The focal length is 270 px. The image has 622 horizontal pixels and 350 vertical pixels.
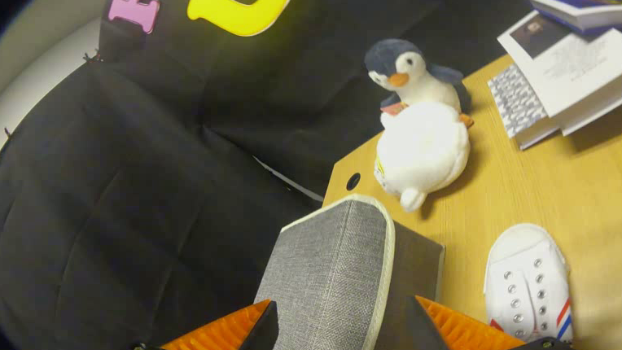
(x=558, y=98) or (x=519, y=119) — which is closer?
(x=558, y=98)

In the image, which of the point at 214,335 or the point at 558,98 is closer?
the point at 214,335

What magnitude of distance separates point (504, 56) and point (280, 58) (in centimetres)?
57.1

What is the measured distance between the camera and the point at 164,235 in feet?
2.986

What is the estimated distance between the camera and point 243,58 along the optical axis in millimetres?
730

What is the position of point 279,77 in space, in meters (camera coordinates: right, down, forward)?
(-0.100, -0.334, 0.750)

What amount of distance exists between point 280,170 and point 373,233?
0.970 m

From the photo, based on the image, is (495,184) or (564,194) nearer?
(564,194)

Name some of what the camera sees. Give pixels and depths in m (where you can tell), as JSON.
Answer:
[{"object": "round white plush", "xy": [422, 149], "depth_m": 0.355}, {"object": "penguin plush", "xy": [413, 76], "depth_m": 0.386}, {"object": "white lace-up shoe", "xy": [529, 283]}, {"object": "wooden table", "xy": [594, 195]}, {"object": "grey fabric storage box", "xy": [335, 260], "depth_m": 0.239}]

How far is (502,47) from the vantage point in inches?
15.73

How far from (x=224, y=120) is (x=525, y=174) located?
1.027 metres

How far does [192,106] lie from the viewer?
1034mm

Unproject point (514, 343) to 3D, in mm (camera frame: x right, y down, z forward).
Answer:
(82, 78, 63)

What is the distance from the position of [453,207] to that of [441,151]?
0.104 m

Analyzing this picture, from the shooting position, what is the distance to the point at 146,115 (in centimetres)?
104.9

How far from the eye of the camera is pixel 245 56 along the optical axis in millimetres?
722

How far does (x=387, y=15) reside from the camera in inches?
18.46

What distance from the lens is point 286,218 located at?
1.113m
